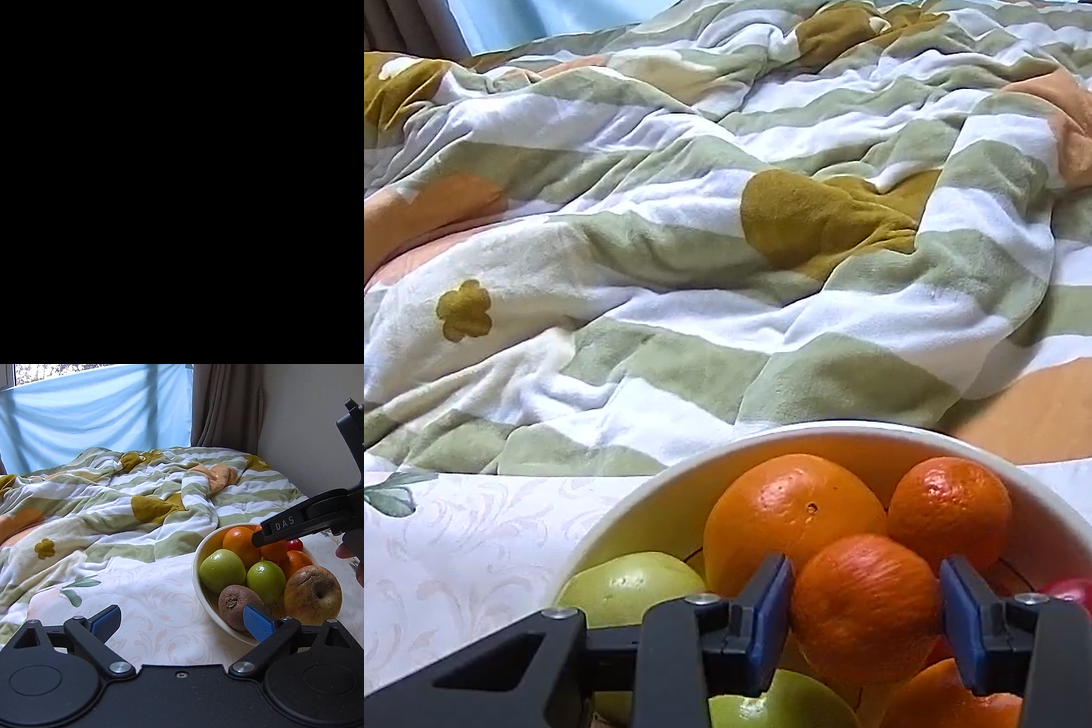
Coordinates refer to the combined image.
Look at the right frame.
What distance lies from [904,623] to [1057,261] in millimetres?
510

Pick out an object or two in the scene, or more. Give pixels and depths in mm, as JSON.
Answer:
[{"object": "small mandarin", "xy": [866, 609], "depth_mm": 125}, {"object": "bowl", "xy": [1082, 530], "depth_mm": 169}]

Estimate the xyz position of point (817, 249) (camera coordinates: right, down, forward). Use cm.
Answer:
(7.6, -10.0, 56.5)

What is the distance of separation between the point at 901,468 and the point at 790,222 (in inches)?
15.56

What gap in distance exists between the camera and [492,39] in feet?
4.394

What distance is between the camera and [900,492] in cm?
18.4

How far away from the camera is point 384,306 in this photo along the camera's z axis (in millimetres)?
666

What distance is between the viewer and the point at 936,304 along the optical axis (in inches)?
17.09

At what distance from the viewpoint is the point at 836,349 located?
43.0 centimetres

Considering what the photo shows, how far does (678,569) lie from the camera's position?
188mm

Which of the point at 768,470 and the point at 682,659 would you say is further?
the point at 768,470

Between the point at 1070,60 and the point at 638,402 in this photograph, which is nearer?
the point at 638,402

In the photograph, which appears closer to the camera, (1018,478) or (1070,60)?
(1018,478)

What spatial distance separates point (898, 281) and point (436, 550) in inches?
14.00

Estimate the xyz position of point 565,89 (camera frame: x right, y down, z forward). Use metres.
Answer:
(-0.214, -0.341, 0.757)

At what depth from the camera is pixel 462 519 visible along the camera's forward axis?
0.281m

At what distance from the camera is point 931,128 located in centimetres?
65.8

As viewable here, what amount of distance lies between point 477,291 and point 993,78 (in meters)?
0.627
